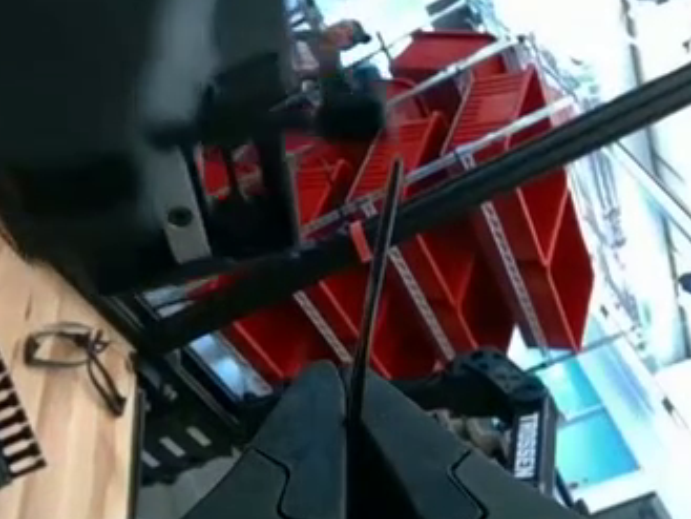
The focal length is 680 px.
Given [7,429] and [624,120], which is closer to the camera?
[7,429]

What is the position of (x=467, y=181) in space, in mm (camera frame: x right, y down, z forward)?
(131, -85, 770)

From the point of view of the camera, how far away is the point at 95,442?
2.169 ft

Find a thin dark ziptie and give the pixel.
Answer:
(374, 272)

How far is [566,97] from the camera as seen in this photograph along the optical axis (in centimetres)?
234.7

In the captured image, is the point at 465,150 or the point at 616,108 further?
the point at 465,150

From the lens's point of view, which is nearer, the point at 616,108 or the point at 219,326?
the point at 616,108

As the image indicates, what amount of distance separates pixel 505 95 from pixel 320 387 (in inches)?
91.85

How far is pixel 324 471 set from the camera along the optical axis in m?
0.069

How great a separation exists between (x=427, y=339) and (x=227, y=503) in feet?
8.668

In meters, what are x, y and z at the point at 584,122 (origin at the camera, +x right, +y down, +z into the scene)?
(0.249, -0.143, 0.748)

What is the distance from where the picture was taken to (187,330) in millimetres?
823

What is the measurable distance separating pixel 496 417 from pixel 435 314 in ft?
5.030

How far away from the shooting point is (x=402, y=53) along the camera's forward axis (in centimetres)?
285.4

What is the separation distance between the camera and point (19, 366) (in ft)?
1.956

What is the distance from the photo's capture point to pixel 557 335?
8.475ft

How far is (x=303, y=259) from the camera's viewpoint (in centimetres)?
78.8

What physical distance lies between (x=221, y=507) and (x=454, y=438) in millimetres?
30
